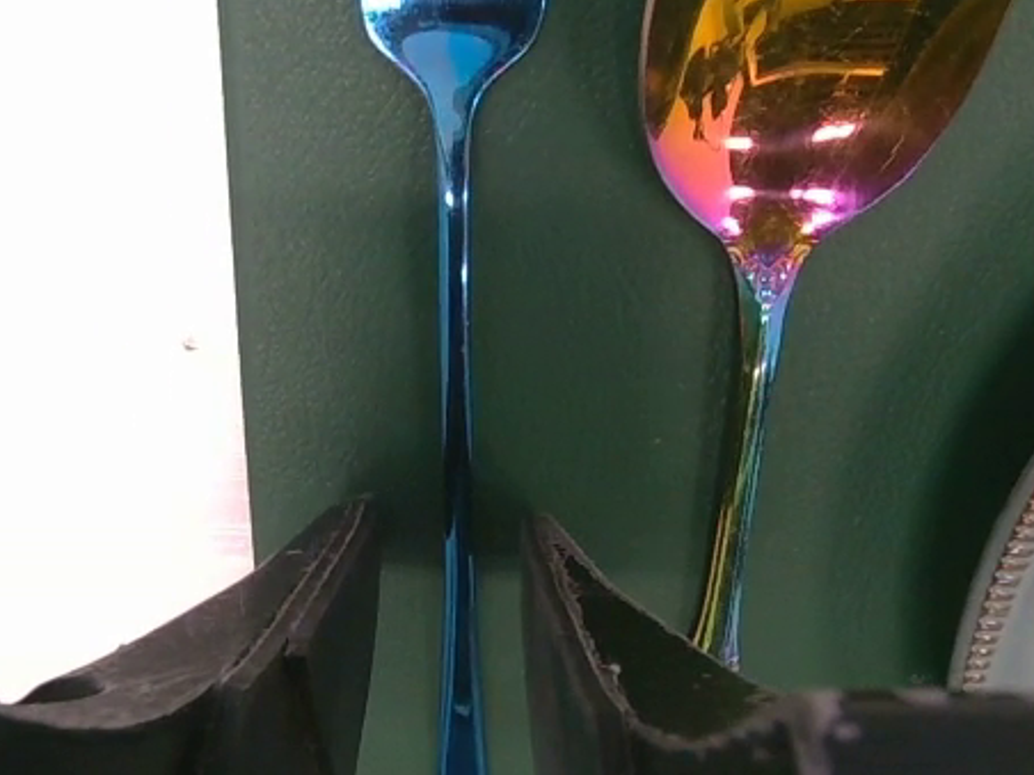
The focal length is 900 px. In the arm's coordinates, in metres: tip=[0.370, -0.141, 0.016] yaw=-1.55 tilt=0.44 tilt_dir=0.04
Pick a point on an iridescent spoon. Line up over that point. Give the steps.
Iridescent spoon: at (831, 30)
Going straight down, the gripper lands at: (447, 521)
Gap right in the picture ≈ 0.044 m
Gap up in the picture ≈ 0.076 m
Picture right, in the arm's axes = (cos(yaw), sin(yaw)) = (cos(-1.55), sin(-1.55)) = (0.021, -1.000)
Picture up, in the arm's axes = (-sin(yaw), cos(yaw)) = (1.000, 0.021)
Move = gap right · picture right + gap up · picture up = 0.044 · (0.021, -1.000) + 0.076 · (1.000, 0.021) = (0.077, -0.042) m
New position = tip + move = (0.370, -0.141) + (0.077, -0.042) = (0.447, -0.183) m
Length of the move = √(0.077² + (-0.042)²) = 0.088 m
Lined up before the move (within 0.02 m)? 0.088 ≥ 0.02, so no
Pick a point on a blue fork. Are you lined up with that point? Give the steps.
Blue fork: at (454, 328)
Going straight down, the gripper lands at: (447, 521)
Gap right in the picture ≈ 0.002 m
Gap up in the picture ≈ 0.035 m
Picture right, in the arm's axes = (cos(yaw), sin(yaw)) = (cos(-1.55), sin(-1.55)) = (0.021, -1.000)
Picture up, in the arm's axes = (-sin(yaw), cos(yaw)) = (1.000, 0.021)
Move = gap right · picture right + gap up · picture up = 0.002 · (0.021, -1.000) + 0.035 · (1.000, 0.021) = (0.035, -0.001) m
New position = tip + move = (0.370, -0.141) + (0.035, -0.001) = (0.405, -0.142) m
Length of the move = √(0.035² + (-0.001)²) = 0.035 m
Lined up (within 0.02 m)? 0.035 ≥ 0.02, so no
